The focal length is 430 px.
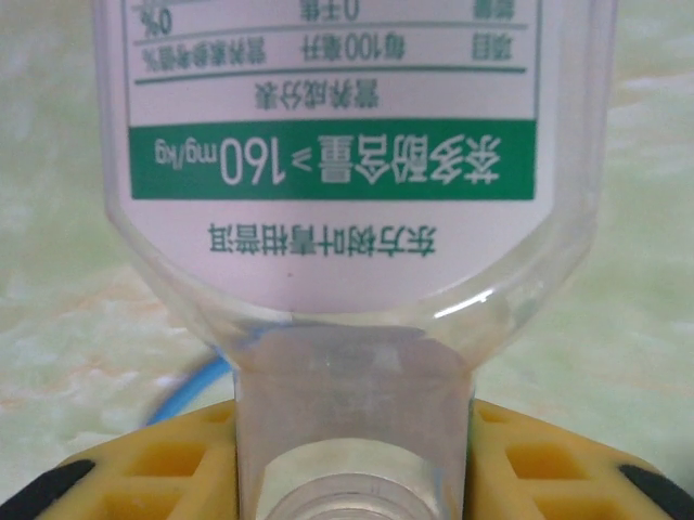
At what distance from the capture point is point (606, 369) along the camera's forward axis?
0.677 ft

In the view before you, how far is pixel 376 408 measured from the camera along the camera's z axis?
0.059 m

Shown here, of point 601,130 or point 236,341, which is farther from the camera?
point 601,130

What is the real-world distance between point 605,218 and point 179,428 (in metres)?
0.219

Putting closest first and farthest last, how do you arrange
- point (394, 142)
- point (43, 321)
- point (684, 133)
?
1. point (394, 142)
2. point (43, 321)
3. point (684, 133)

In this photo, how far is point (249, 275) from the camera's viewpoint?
56 millimetres

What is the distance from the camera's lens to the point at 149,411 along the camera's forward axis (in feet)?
0.635

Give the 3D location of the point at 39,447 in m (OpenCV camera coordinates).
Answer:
(-0.139, 0.085, 0.191)

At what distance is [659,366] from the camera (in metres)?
0.208

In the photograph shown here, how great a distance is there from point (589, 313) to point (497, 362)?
0.053m

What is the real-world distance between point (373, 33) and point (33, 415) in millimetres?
226

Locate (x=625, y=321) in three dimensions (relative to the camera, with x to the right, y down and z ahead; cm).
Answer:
(13.8, 3.1, 20.9)

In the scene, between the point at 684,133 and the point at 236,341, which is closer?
the point at 236,341

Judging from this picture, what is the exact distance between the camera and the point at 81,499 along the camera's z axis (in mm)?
55

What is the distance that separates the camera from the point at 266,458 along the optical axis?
0.062 metres

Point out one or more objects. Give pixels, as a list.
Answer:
- clear bottle [336,163]

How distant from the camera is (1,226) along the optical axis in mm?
200
